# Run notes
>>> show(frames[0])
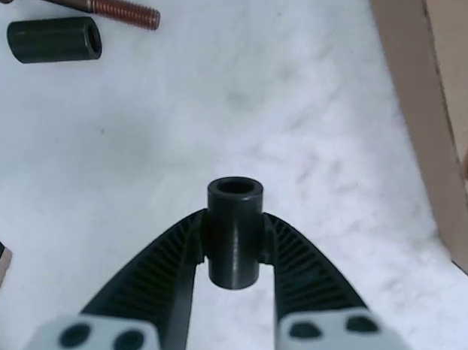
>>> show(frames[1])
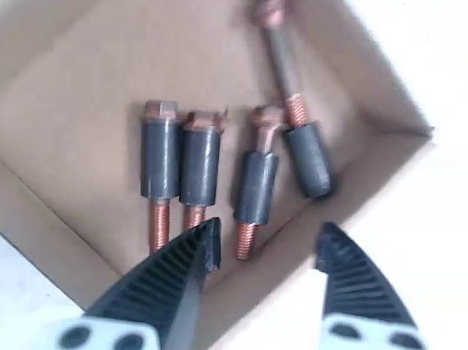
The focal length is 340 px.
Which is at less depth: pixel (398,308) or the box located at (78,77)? Pixel (398,308).
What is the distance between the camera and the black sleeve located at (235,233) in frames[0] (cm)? 12 cm.
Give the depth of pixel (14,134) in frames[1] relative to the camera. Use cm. 16 cm.
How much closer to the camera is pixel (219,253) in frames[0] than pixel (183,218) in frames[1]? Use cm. 5 cm.
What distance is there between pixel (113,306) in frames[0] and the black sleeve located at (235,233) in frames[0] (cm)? 5 cm.
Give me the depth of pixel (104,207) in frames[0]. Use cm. 18 cm.
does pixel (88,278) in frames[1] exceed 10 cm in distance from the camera Yep.
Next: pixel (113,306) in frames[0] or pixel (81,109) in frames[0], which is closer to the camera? Pixel (113,306) in frames[0].
